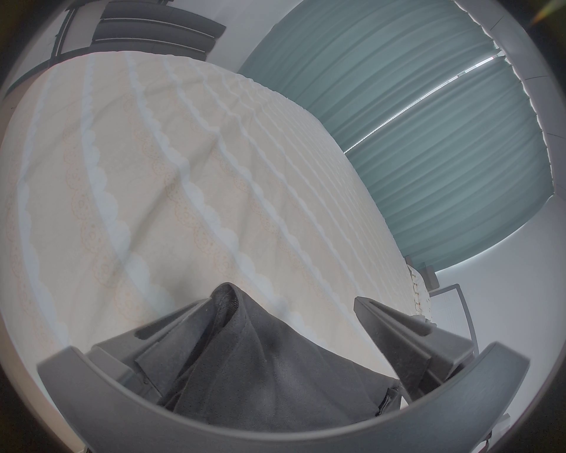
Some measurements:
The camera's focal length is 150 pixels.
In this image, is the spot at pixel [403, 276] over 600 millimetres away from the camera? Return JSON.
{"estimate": true}
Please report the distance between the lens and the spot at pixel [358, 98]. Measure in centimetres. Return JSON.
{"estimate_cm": 103.2}
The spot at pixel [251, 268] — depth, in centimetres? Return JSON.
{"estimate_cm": 14.8}
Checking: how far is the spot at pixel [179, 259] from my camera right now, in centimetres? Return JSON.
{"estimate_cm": 10.6}
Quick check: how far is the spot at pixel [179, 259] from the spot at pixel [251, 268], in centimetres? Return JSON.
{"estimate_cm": 6.8}
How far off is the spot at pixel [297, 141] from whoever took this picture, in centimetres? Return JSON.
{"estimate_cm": 41.3}
